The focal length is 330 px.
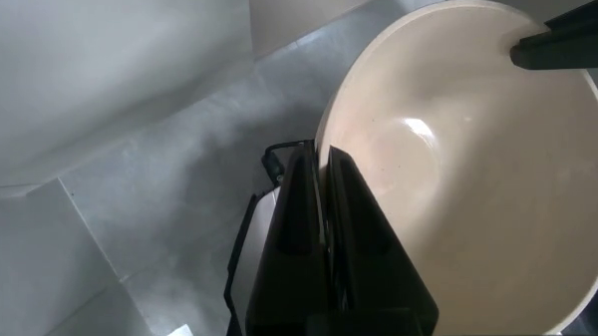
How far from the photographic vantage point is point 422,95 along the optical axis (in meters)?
0.182

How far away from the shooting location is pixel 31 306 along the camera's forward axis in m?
0.442

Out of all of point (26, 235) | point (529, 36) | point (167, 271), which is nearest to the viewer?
point (529, 36)

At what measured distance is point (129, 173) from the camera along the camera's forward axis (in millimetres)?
632

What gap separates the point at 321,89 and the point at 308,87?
2.8 centimetres

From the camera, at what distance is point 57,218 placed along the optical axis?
563 millimetres

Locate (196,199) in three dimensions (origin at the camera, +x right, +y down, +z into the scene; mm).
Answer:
(-207, 65, 656)

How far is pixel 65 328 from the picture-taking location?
0.476 metres

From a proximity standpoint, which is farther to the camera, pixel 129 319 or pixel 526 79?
pixel 129 319

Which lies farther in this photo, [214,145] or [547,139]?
[214,145]

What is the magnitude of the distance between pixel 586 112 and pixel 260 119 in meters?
0.556

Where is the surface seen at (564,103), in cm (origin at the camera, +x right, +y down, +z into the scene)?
(14.0, -3.4, 17.1)

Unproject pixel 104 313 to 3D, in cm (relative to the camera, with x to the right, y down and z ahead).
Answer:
(-34.3, 25.7, 56.1)

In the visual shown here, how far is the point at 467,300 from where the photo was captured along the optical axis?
0.169 m

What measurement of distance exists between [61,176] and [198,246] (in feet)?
0.958

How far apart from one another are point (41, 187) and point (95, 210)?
0.097m

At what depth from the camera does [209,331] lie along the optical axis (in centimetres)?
67.4

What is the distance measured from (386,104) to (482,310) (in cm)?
11.8

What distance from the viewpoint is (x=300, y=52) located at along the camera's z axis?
0.672 meters

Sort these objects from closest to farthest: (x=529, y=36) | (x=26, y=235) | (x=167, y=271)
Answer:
(x=529, y=36) < (x=26, y=235) < (x=167, y=271)

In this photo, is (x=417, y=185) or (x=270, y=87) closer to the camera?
(x=417, y=185)

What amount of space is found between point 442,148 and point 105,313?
2.054ft

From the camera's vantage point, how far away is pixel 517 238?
178 millimetres
